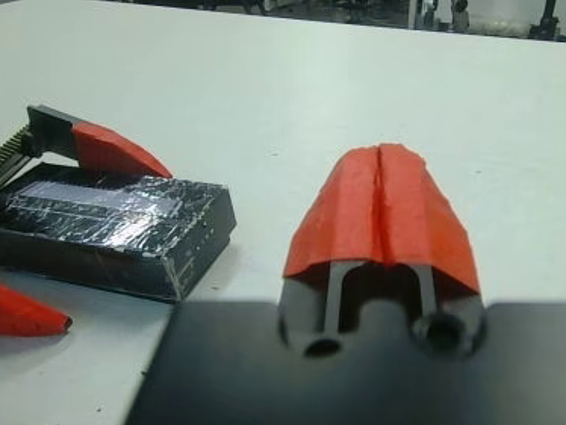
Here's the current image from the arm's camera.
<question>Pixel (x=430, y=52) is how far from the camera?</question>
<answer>around 53.0 centimeters</answer>
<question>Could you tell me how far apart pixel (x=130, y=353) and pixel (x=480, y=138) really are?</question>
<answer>around 27.6 centimeters</answer>
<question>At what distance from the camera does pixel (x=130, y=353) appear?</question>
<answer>around 19.6 centimeters</answer>
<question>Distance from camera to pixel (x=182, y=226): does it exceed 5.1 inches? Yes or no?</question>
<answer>yes</answer>
